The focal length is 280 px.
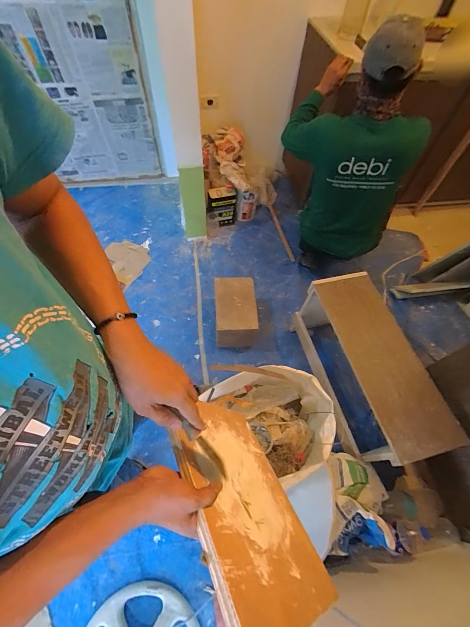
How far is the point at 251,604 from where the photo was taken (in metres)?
0.332

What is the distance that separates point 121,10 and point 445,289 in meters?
2.140

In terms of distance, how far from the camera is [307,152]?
124.8cm

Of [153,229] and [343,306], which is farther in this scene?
[153,229]

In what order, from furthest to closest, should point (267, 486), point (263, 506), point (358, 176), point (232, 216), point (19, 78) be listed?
point (232, 216) → point (358, 176) → point (267, 486) → point (263, 506) → point (19, 78)

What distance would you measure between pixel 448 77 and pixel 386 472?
1.836 meters

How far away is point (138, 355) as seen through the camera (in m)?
0.367

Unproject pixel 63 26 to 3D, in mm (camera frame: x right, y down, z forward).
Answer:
(-819, -1369, 1346)

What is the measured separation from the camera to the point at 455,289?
1573 mm

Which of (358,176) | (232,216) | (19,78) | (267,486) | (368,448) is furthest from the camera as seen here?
(232,216)

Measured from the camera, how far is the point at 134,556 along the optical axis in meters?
1.041

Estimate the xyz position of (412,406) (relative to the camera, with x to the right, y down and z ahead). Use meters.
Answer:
(0.595, 0.312, 0.944)

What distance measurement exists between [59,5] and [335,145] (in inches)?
55.61

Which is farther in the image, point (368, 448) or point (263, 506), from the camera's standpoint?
point (368, 448)

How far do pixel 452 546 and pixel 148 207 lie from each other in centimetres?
229.3

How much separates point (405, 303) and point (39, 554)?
1.843 metres

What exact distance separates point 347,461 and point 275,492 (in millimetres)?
577

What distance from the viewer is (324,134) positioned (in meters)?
1.160

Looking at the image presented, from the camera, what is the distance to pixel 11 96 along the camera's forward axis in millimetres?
227

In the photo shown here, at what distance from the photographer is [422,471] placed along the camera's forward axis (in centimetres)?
116.3

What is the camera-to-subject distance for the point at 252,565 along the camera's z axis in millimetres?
375

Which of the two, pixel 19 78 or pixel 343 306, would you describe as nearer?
pixel 19 78

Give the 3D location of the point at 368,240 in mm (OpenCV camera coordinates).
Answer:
(642, -352, 1357)
